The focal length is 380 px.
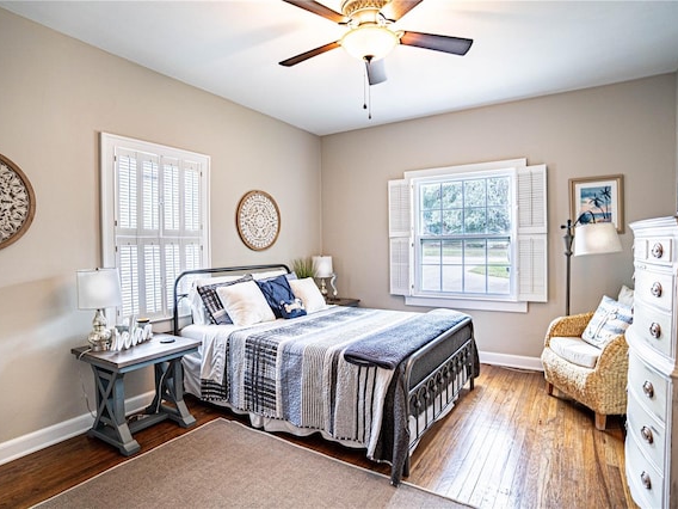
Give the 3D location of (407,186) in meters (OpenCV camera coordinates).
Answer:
(0.84, -0.82, 4.61)

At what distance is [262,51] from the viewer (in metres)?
2.99

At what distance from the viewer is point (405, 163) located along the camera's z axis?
4658 millimetres

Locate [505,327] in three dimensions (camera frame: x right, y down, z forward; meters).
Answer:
(1.82, 0.80, 4.10)

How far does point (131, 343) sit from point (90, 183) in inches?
48.6

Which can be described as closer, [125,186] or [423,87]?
[125,186]

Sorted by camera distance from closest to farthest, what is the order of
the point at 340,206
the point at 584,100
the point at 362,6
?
the point at 362,6
the point at 584,100
the point at 340,206

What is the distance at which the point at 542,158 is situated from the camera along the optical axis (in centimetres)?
387

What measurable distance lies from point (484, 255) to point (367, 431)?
2684 mm

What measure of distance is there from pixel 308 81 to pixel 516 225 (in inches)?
101

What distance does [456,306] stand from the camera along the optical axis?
4384 mm

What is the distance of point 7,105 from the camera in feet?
8.11

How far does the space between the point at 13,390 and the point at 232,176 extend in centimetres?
248

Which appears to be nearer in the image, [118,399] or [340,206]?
[118,399]

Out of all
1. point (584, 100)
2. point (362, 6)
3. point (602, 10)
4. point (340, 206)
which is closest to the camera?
point (362, 6)

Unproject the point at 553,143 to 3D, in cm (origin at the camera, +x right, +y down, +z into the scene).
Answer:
(219, -113, 382)

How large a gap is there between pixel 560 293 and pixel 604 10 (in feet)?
8.15

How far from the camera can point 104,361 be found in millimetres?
2477

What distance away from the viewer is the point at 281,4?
239 cm

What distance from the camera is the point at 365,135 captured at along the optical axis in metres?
4.93

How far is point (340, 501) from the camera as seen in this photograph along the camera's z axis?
6.48 ft

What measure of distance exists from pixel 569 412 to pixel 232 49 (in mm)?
3869
